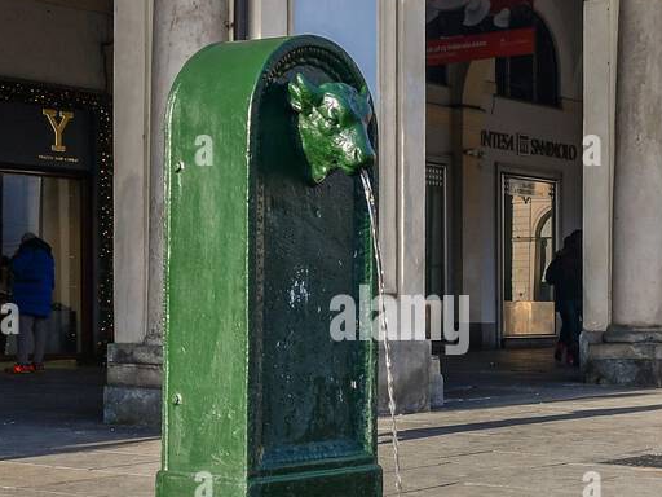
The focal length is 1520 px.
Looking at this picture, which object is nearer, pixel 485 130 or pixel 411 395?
pixel 411 395

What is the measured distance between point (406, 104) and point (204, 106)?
975cm

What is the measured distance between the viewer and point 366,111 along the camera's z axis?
11.1 ft

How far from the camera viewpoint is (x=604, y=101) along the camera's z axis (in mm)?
16835

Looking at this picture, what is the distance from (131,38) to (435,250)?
48.8ft

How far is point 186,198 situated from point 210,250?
5.7 inches

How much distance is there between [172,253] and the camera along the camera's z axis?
3.38 m

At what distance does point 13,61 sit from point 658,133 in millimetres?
8621

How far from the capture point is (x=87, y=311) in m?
21.3

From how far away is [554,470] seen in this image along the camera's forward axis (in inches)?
344

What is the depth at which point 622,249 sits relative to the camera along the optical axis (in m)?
16.6

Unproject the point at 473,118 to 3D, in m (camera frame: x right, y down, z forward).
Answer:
(2.51, -2.27, 26.79)

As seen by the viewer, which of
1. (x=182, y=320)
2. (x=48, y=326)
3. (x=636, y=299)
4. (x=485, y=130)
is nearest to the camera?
(x=182, y=320)

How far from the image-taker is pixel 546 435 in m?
10.9

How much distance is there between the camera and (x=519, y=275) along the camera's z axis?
93.2ft

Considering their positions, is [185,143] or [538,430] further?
[538,430]

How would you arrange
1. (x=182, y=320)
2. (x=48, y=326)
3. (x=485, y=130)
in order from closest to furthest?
1. (x=182, y=320)
2. (x=48, y=326)
3. (x=485, y=130)

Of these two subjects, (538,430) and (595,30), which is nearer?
(538,430)

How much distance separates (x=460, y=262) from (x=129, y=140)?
50.6ft

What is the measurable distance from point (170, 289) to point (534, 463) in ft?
19.7

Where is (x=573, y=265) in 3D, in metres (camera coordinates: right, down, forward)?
(3.41, 0.24, 21.21)

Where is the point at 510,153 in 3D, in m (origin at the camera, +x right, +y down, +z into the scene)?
(3.29, -1.74, 27.96)

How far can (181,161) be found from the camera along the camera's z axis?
3370 mm
